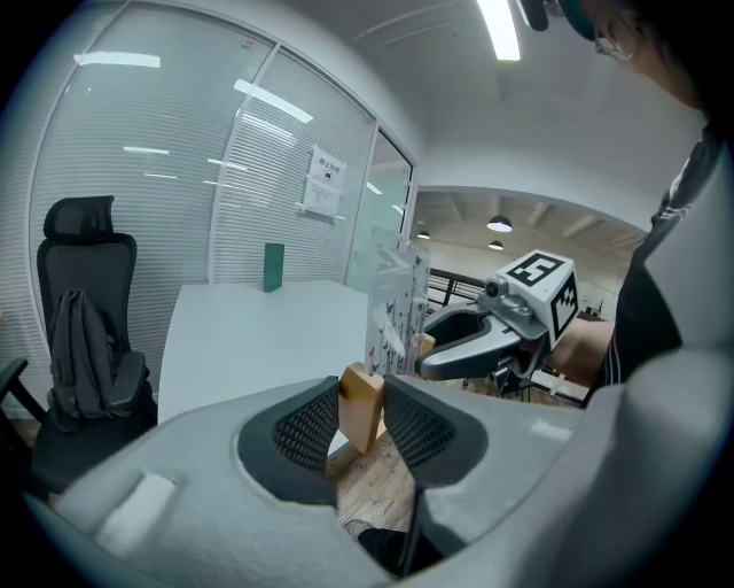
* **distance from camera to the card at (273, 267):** 845 millimetres
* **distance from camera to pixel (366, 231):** 1660 millimetres
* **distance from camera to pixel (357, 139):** 1224 millimetres
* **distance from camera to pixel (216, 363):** 300 millimetres
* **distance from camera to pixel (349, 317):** 732 millimetres
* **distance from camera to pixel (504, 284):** 163 millimetres
